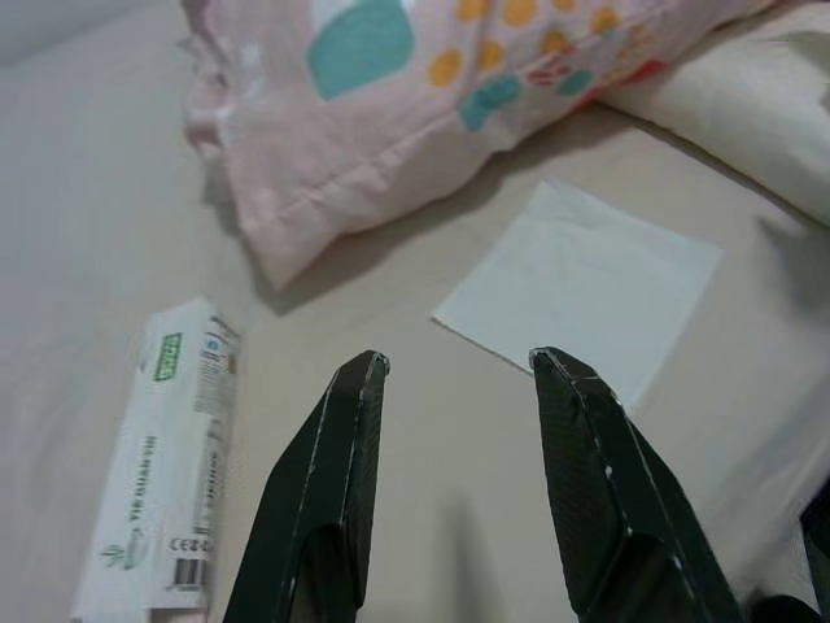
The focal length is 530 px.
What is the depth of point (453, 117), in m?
0.239
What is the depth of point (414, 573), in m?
0.197
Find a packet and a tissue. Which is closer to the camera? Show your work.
Packet: at (162, 454), depth ≈ 21.1 cm
Tissue: at (584, 278), depth ≈ 26.7 cm
Comparison: 21.1 < 26.7
Answer: packet
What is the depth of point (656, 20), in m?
0.267
